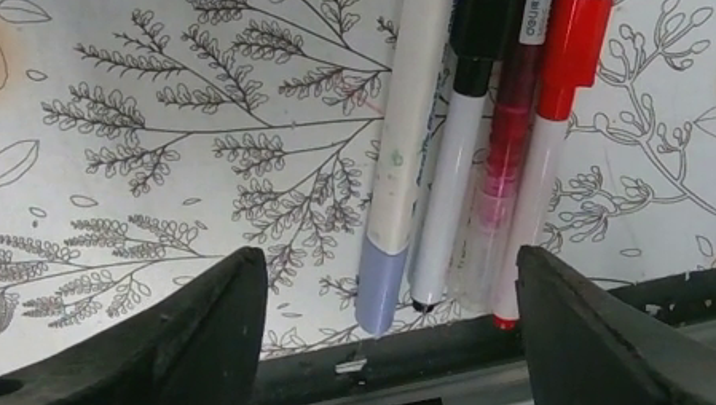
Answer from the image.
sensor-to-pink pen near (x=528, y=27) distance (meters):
0.165
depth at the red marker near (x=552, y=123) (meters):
0.178
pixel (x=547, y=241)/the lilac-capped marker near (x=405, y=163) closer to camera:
lilac-capped marker near (x=405, y=163)
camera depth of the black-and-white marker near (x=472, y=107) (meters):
0.175
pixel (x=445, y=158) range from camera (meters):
0.185
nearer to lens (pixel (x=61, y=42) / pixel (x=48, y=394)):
pixel (x=48, y=394)
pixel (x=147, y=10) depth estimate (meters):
0.169
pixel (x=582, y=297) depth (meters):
0.107
